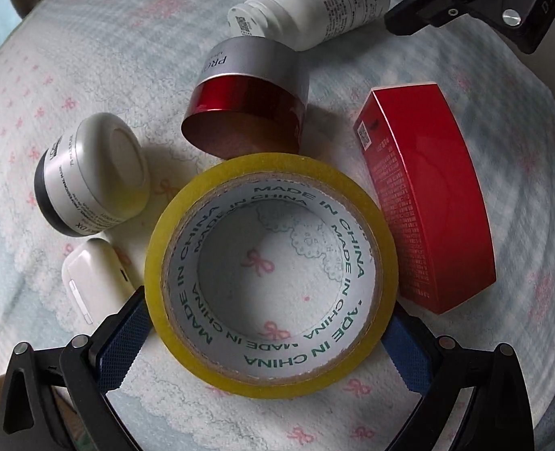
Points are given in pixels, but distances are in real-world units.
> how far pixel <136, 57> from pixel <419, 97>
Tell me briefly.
It comes to 6.9 inches.
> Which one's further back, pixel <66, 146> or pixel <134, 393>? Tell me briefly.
I think pixel <134, 393>.
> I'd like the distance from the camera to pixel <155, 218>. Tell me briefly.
It's roughly 4.7 inches from the lens.
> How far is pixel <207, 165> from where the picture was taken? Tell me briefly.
Roughly 4.8 inches from the viewpoint.
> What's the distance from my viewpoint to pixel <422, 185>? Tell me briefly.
Pixel <422, 185> sits about 3.4 inches away.
